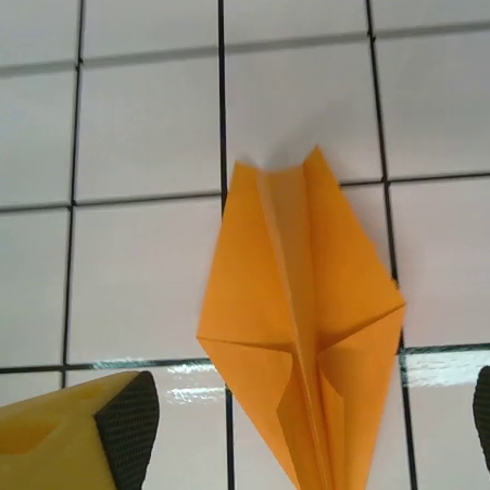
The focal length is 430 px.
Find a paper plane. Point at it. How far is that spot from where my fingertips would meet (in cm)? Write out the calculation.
Where the fingertips would meet: pixel (315, 392), depth ≈ 9.3 cm
Paper plane: pixel (301, 316), depth ≈ 23.4 cm
Forward = object depth - fingertip depth = 23.4 - 9.3 = 14.1 cm
Right of the fingertips ≈ -0.5 cm
Down from the fingertips ≈ 1.1 cm
Straight-line distance = sqrt(forward^2 + right^2 + down^2) = sqrt(14.1^2 + (-0.5)^2 + 1.1^2) = 14.2 cm
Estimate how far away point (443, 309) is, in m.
0.24
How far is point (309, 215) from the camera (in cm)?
25.5
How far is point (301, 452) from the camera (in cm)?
21.3
